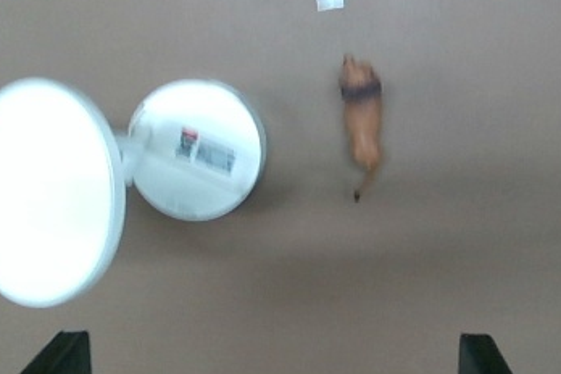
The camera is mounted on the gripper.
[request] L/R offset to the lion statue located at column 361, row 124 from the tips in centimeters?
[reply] 4.7 right
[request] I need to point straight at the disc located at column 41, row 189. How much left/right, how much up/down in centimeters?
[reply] 13.4 left and 0.8 up
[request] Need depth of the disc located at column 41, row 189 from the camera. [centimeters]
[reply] 32.5
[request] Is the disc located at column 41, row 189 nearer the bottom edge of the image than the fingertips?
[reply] no
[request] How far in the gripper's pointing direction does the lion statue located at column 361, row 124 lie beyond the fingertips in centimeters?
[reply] 34.8
